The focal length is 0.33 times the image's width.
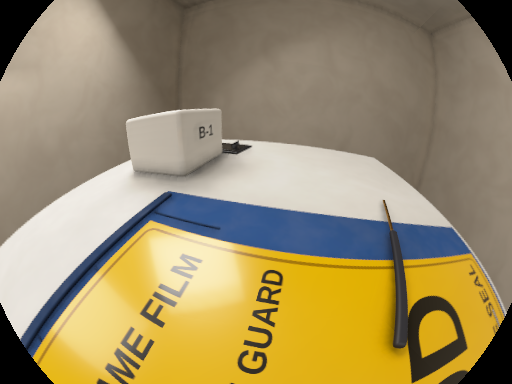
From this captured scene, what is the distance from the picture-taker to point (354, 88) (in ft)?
4.50

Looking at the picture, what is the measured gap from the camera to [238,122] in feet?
6.11

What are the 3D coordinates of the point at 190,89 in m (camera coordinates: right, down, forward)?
(-0.844, -1.321, 1.772)

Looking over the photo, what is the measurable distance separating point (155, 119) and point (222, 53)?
1913mm

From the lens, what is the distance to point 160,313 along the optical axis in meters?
0.09

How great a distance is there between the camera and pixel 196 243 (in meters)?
0.17

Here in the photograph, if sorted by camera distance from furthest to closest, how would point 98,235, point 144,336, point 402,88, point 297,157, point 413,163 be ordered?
point 413,163
point 402,88
point 297,157
point 98,235
point 144,336

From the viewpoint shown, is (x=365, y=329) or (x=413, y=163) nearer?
(x=365, y=329)

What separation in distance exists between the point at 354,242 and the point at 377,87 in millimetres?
2068

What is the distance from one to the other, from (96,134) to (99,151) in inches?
6.02

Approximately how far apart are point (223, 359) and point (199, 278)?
0.245 ft

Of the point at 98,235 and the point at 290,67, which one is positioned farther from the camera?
the point at 290,67

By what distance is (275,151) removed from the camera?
59.1cm

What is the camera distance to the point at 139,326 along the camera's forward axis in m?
0.08

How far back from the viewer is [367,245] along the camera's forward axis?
0.17 m

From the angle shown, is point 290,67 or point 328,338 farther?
point 290,67

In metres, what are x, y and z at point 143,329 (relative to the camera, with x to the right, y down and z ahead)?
(-0.085, 0.103, 0.075)

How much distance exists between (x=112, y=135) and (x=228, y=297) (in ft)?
5.59

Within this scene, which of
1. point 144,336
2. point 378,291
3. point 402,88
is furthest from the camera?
point 402,88

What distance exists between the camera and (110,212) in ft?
0.71

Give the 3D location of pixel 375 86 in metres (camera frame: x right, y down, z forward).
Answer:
(1.338, -1.181, 1.278)

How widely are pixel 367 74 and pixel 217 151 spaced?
1.94 m

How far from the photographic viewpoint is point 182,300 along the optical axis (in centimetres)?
10.7
